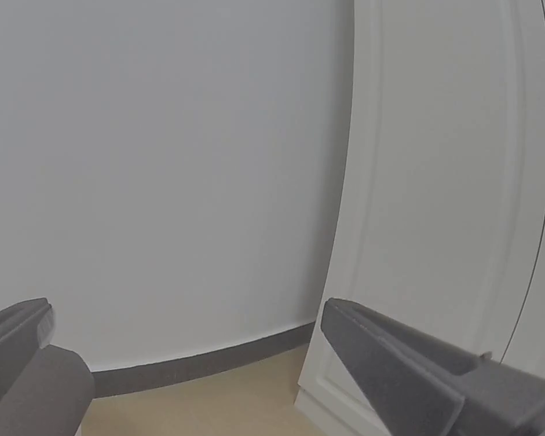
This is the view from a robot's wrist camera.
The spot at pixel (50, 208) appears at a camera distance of 46.7 centimetres.
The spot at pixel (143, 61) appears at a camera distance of 51.0 centimetres.
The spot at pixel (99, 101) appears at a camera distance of 47.7 centimetres.
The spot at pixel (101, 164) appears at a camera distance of 51.3 centimetres.
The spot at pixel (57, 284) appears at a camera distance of 51.1 centimetres.
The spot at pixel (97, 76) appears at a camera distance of 46.0 centimetres.
